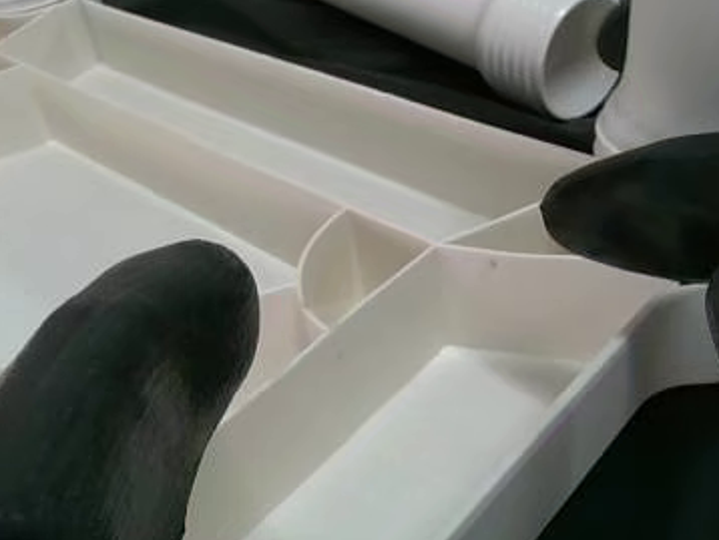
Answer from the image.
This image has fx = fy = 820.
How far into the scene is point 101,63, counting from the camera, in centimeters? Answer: Depth: 35.1 cm.
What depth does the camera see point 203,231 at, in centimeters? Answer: 25.7 cm or so.
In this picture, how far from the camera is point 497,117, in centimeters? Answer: It's 28.2 cm away.
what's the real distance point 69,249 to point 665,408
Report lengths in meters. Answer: My estimate is 0.181 m.
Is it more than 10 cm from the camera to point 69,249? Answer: Yes
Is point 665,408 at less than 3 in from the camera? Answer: No
